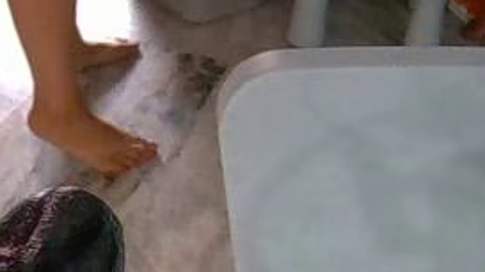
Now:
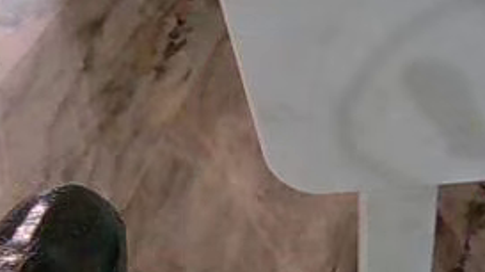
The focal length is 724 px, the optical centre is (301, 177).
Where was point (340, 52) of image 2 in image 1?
[322, 228]
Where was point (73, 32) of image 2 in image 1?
[26, 133]
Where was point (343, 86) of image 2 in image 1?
[321, 256]
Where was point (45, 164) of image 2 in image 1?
out of view
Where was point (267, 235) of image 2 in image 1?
out of view
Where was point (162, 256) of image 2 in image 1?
out of view
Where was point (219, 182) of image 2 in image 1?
out of view
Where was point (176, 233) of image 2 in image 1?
out of view
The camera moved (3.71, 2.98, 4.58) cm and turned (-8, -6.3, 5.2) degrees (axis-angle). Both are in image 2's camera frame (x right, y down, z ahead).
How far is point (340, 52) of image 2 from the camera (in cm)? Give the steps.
Match in image 1: (322, 228)
Lens distortion: small
Corrected for the turn = (322, 228) rotated by (8, 6.3, -5.2) degrees = (402, 121)
Shift in y = 121 − 52 = 69 px
Pixels from centre = 121 − 177 = -56 px
Depth = (focal length × move down − pixels from centre × move ahead) / shift = (724 × 2.98 − (-56) × 4.58) / 69 = (2157.52 − (-256.48)) / 69 = 2414 / 69 = 35.0 cm
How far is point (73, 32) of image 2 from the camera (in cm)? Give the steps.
Match in image 1: (26, 133)
Lens distortion: small
Corrected for the turn = (26, 133) rotated by (8, 6.3, -5.2) degrees = (103, 55)
Shift in x = 103 − 73 = 30 px
Pixels from centre = 103 − 301 = -198 px
Depth = (focal length × move right − pixels from centre × move ahead) / shift = (724 × 3.71 − (-198) × 4.58) / 30 = (2686.04 − (-906.84)) / 30 = 3592.88 / 30 = 119.8 cm
